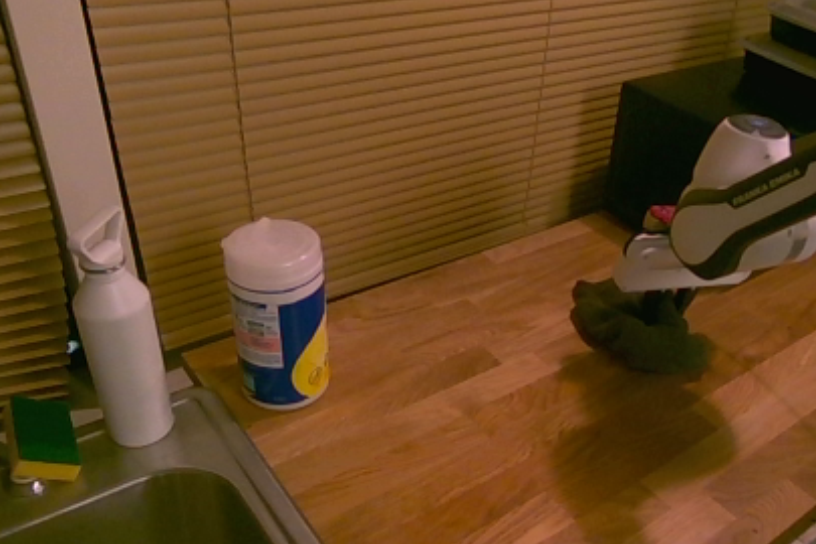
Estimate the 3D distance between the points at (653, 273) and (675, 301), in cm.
10.8
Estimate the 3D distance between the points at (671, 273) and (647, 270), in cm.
3.8
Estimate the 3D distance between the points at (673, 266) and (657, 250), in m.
0.048
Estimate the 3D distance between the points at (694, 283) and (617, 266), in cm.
11.0
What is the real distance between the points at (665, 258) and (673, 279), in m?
0.045
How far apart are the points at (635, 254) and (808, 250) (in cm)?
20.7
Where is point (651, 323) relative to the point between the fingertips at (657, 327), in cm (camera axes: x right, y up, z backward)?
-1.4, 0.7, 2.7
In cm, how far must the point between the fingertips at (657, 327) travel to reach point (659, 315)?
4.4
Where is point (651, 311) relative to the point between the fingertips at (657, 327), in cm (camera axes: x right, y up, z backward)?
-1.5, 2.4, 3.5
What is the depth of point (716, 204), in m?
0.825
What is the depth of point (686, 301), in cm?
110.1
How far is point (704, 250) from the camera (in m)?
0.840
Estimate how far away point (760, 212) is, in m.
0.782
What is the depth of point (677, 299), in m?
1.111
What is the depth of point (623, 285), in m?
1.029
